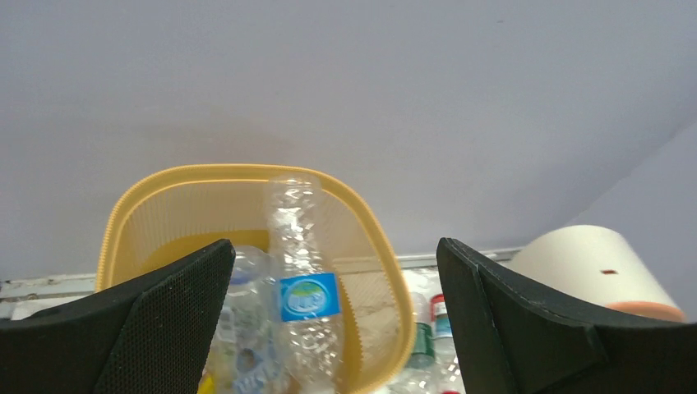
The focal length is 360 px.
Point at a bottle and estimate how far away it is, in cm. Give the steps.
Position in the image: (311, 304)
Edges: (280, 288), (336, 279)
Span in pixels = sqrt((336 - 280)^2 + (288 - 279)^2) = 57 px
Real span: about 5.2 cm
Depth = focal length * real span / span in pixels = 360 * 5.2 / 57 = 32.8 cm
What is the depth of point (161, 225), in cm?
35.5
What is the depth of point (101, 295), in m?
0.087
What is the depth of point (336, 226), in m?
0.416
